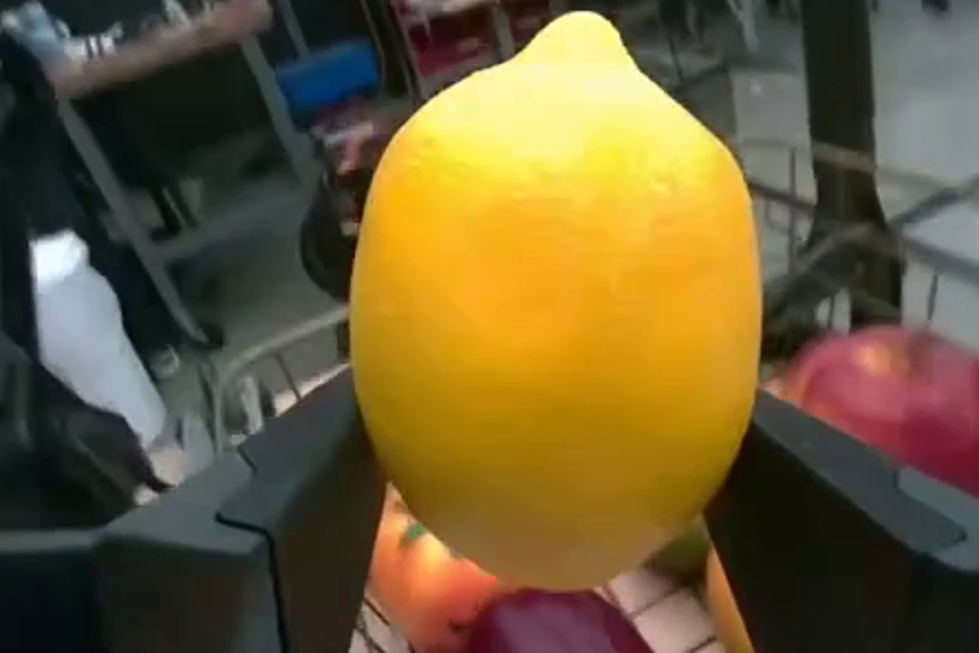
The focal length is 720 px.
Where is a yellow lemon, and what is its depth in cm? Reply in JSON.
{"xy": [558, 298], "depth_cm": 7.2}
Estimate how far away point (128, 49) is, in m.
2.222
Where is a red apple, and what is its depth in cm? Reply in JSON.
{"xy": [887, 380], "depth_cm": 24.6}
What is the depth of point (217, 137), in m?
3.303
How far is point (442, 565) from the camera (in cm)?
23.7
